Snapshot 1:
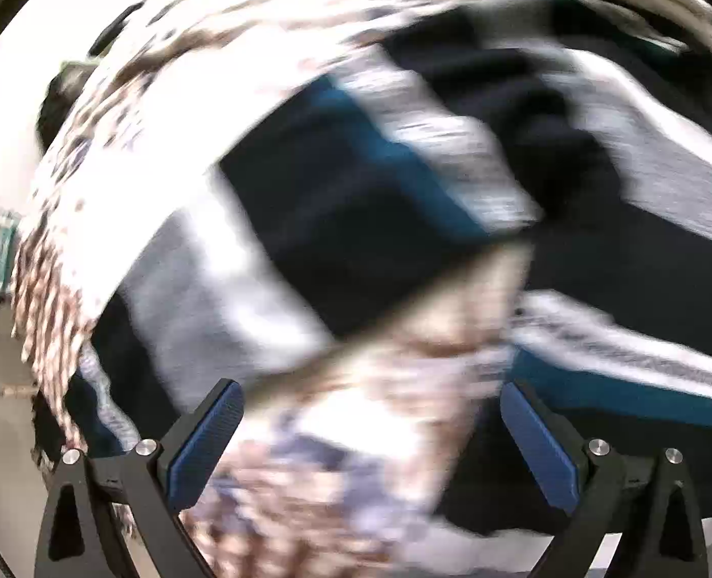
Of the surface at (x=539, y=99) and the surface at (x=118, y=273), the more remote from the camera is the surface at (x=118, y=273).
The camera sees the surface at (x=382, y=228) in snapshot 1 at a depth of 19.1cm.
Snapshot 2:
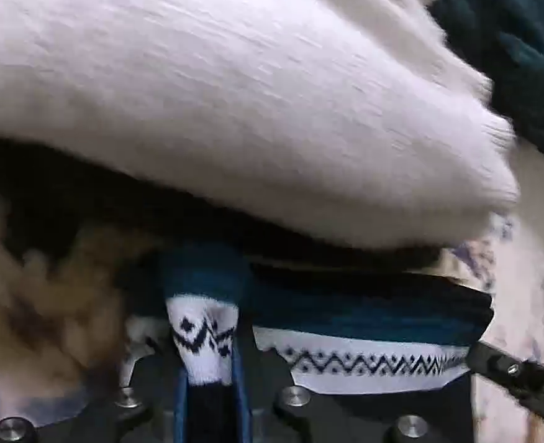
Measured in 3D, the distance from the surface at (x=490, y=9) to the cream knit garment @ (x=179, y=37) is 36.9cm.
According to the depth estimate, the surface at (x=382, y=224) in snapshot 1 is 19.1cm from the camera.
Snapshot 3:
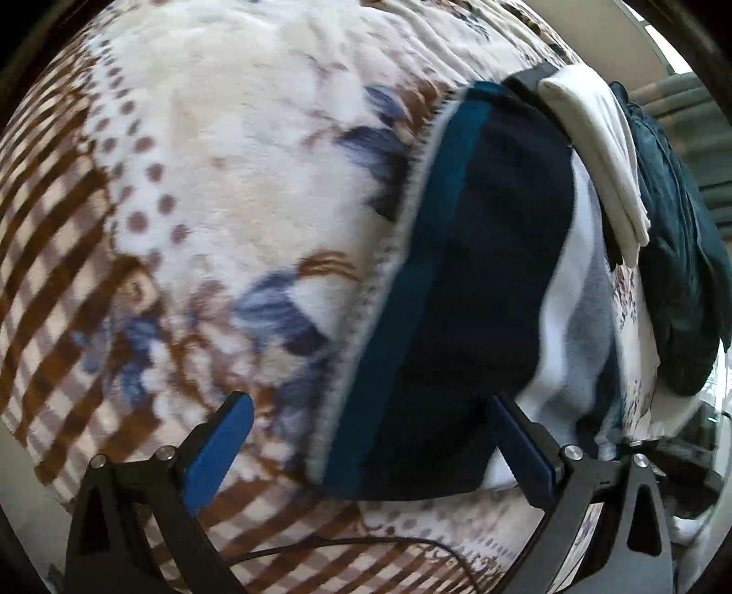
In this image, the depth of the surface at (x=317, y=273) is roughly 13.3cm.
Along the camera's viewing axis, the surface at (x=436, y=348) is 11.3cm out.
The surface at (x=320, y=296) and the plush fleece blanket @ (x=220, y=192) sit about 7.3cm from each other.
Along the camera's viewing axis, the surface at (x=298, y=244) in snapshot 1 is 19.8cm out.
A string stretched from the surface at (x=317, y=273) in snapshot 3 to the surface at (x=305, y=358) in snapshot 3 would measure 4.2cm.
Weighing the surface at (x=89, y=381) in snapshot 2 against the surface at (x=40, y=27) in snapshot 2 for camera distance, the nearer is the surface at (x=40, y=27) in snapshot 2.
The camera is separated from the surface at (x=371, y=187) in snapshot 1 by 19.1cm.
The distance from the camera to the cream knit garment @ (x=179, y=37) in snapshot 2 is 6.8cm.
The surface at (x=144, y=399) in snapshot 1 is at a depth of 21.5cm.
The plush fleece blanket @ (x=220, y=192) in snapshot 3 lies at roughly 11.3cm from the camera.
